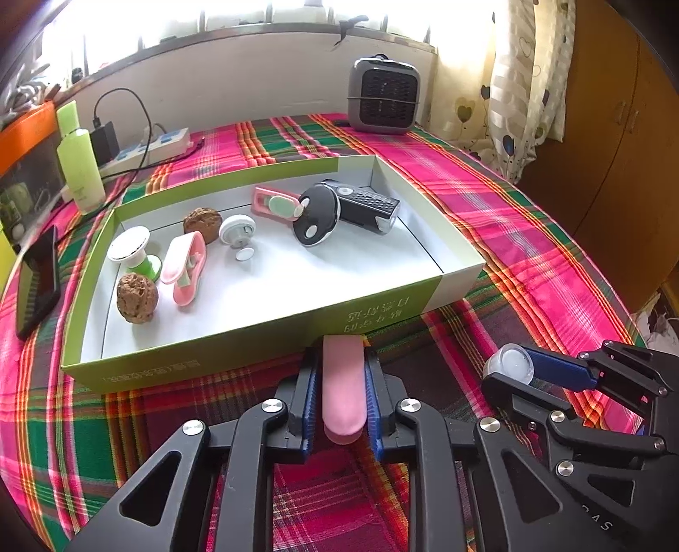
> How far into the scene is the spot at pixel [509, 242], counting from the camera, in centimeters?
about 21.2 cm
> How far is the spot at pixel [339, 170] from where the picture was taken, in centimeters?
about 21.5 cm
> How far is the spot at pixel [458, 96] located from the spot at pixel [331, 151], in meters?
about 0.487 m
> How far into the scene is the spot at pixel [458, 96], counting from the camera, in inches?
about 19.2 in
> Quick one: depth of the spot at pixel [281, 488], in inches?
about 3.4 in
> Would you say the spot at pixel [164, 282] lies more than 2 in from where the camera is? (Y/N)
Y
